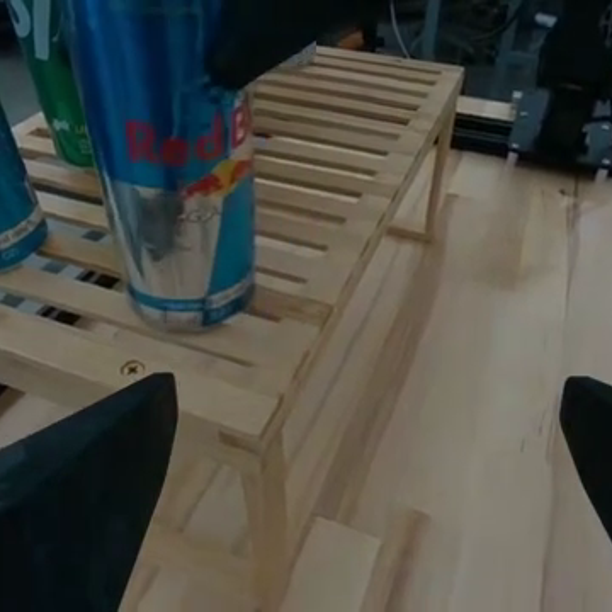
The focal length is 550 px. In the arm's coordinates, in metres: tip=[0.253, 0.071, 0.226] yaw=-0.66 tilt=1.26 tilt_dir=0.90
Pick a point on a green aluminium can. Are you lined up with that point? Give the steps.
Green aluminium can: pixel (41, 41)
Spot straight below the gripper: below the picture
Error right in the picture ≈ -0.145 m
Error up in the picture ≈ 0.200 m
Picture right, in the arm's axes = (cos(yaw), sin(yaw)) = (cos(-0.66), sin(-0.66)) = (0.790, -0.613)
Picture up, in the arm's axes = (-sin(yaw), cos(yaw)) = (0.613, 0.790)
Move = error right * picture right + error up * picture up = -0.145 * (0.790, -0.613) + 0.200 * (0.613, 0.790) = (0.008, 0.247) m
Goal = tip + move = (0.253, 0.071) + (0.008, 0.247) = (0.261, 0.318) m
Distance to move = sqrt(0.008^2 + 0.247^2) = 0.247 m
Lined up (within 0.02 m)? 0.247 >= 0.02, so no
